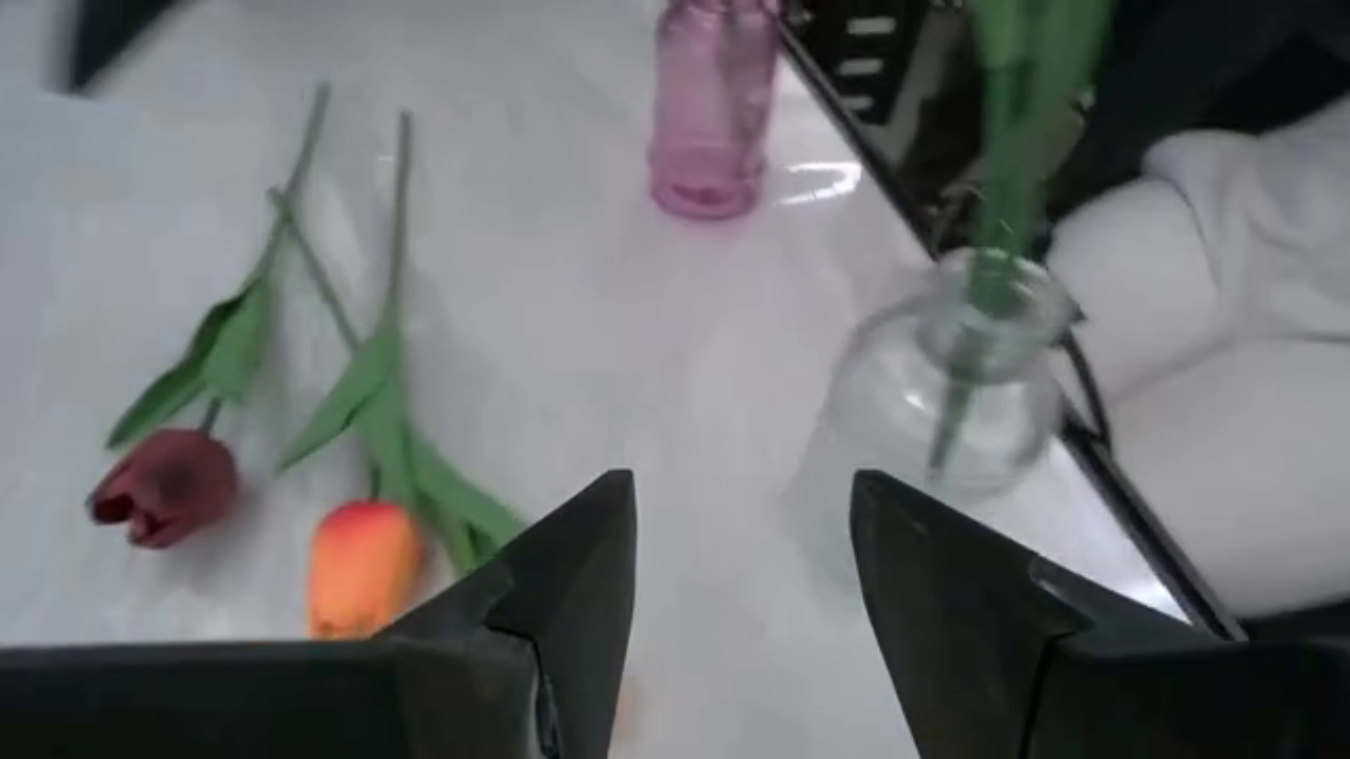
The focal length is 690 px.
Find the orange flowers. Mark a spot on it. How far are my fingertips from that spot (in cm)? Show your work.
Where the fingertips would meet: pixel (745, 505), depth ≈ 11.0 cm
Orange flowers: pixel (363, 568), depth ≈ 22.0 cm
Ahead = object depth - fingertip depth = 22.0 - 11.0 = 11.0 cm
Right of the fingertips ≈ -11.3 cm
Down from the fingertips ≈ 4.0 cm
Straight-line distance = √(ahead² + right² + down²) = √(11.0² + (-11.3)² + 4.0²) = 16.3 cm
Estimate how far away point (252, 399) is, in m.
0.29
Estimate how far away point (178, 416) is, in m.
0.28
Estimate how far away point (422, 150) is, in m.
0.40
